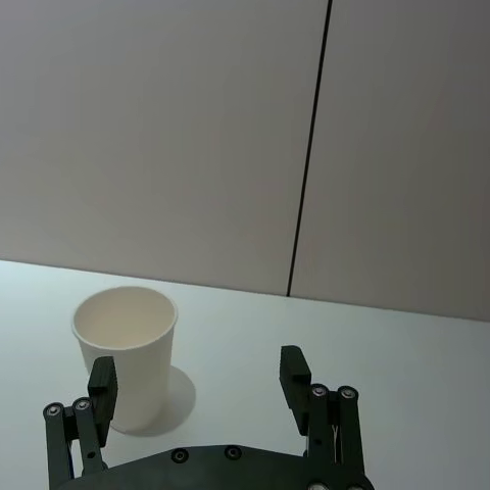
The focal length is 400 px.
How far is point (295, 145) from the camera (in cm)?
46.5
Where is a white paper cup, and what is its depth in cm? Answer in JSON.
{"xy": [126, 324], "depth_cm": 38.8}
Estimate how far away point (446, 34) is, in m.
0.38
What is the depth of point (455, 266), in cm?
48.3
